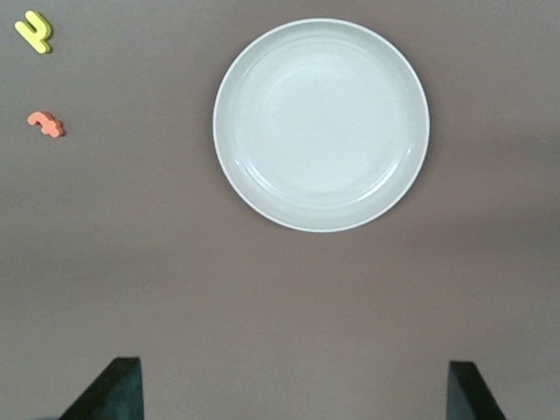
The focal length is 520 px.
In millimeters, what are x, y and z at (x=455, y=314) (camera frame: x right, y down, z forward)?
(188, 112, 543)

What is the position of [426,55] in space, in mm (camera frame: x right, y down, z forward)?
(135, -143, 463)

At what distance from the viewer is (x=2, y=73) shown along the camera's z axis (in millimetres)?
512

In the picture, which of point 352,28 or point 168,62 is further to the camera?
point 168,62

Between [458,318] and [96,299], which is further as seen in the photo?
[96,299]

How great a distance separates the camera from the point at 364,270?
0.538m

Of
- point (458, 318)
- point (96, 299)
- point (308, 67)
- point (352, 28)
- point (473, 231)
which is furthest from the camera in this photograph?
point (96, 299)

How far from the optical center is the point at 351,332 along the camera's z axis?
22.18 inches

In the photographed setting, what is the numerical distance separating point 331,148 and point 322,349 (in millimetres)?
225

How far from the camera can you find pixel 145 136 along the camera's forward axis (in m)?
0.518

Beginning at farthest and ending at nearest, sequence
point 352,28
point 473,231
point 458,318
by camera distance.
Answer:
point 458,318
point 473,231
point 352,28

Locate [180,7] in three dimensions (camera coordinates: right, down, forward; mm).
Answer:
(-90, -185, 474)

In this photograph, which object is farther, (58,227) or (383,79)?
(58,227)

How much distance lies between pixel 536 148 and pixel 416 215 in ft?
0.436

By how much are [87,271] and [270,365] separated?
0.722ft

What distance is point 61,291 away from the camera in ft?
1.916

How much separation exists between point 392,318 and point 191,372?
232 millimetres

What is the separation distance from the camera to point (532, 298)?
0.528m

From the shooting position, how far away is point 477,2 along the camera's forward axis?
0.442 meters

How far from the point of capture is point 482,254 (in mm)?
518

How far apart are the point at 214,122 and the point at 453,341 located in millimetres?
341

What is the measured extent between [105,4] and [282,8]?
0.531ft

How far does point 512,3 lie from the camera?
1.440ft
